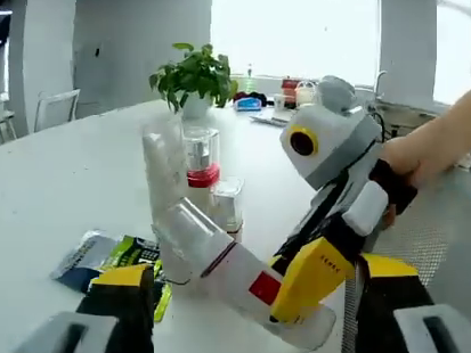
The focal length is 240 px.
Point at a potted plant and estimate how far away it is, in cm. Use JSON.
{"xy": [197, 82], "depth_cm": 92.3}
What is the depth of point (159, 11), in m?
2.370
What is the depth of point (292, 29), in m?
2.188
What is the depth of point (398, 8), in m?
1.745
